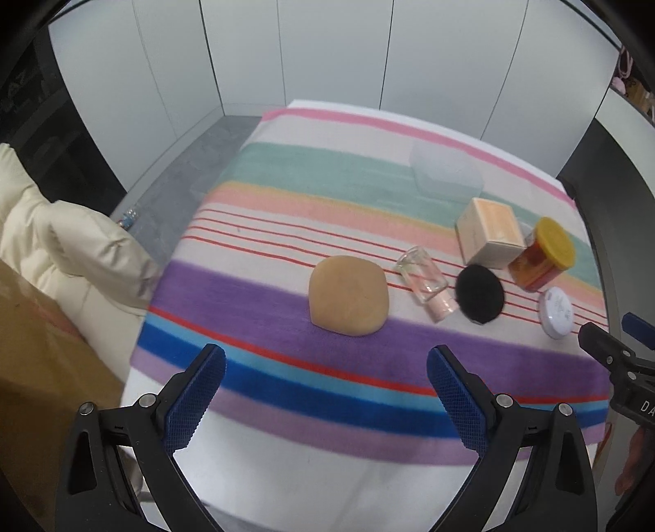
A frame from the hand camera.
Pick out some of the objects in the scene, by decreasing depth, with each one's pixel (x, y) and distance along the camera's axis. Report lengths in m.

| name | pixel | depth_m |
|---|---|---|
| translucent plastic container | [441, 172] | 0.239 |
| black round disc | [479, 294] | 0.192 |
| clear glass bottle | [418, 270] | 0.192 |
| beige rounded pad | [348, 296] | 0.185 |
| small cardboard box | [488, 232] | 0.180 |

